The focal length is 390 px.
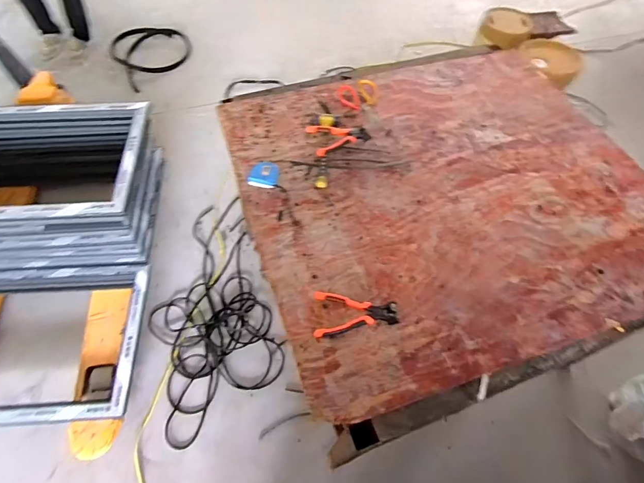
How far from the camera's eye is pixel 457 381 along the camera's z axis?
0.745 meters

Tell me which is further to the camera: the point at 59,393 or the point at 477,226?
the point at 59,393

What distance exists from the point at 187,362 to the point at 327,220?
2.834 ft

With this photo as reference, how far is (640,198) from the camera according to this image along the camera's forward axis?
1.026 meters

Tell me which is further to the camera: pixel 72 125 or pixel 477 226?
pixel 72 125

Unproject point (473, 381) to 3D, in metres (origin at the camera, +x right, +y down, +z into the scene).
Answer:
(0.289, 0.267, 0.765)

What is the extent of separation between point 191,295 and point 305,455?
0.736 meters

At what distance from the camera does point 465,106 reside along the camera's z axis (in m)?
1.188

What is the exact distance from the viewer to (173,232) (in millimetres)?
1721

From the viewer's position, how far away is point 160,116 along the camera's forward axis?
2.272 meters

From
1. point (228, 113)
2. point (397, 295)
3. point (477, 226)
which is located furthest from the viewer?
point (228, 113)

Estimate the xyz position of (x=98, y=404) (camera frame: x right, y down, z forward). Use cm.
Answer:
(-71.1, 51.7, 124.7)

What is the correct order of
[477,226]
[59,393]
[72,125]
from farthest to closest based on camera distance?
[72,125] > [59,393] > [477,226]

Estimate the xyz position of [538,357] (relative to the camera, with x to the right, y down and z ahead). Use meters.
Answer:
(0.427, 0.229, 0.793)

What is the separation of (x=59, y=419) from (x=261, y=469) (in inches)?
24.92

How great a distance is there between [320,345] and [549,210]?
2.223ft

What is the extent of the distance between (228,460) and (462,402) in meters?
0.891

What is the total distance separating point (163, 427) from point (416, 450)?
84.0 centimetres

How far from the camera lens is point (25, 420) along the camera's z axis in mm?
1205

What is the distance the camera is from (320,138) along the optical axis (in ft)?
3.605

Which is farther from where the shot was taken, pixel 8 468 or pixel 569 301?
pixel 8 468

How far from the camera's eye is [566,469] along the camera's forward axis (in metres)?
1.446

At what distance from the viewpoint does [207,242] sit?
1749 mm
